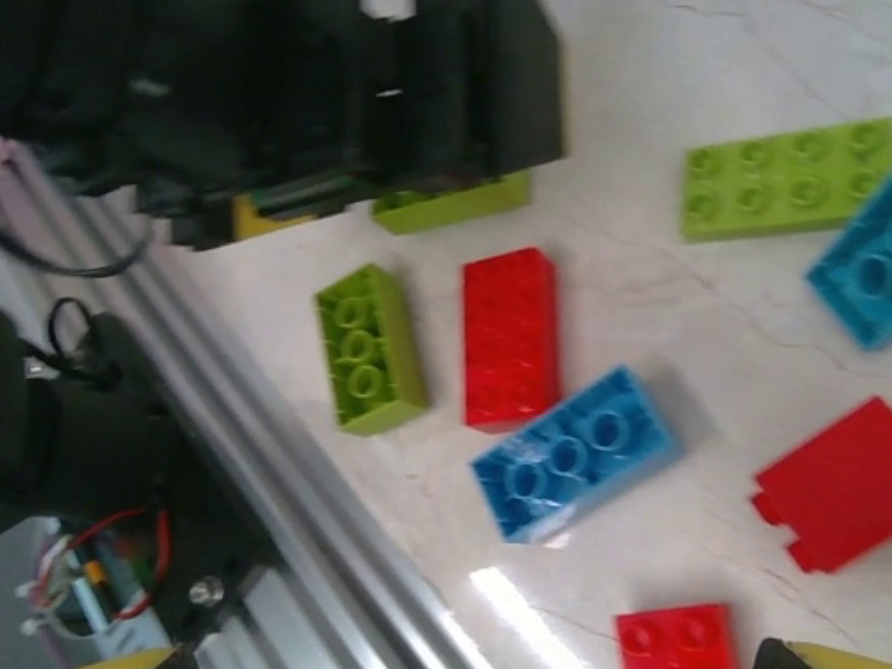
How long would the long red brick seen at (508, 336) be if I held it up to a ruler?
0.065 meters

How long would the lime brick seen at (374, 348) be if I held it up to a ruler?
0.067 meters

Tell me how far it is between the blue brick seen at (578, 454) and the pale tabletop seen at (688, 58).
0.155 meters

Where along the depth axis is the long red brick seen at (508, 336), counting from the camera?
0.254 meters

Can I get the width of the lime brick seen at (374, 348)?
0.037 meters

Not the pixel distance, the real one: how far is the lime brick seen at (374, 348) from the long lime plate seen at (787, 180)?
0.158 meters

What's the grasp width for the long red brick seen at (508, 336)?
0.035 meters

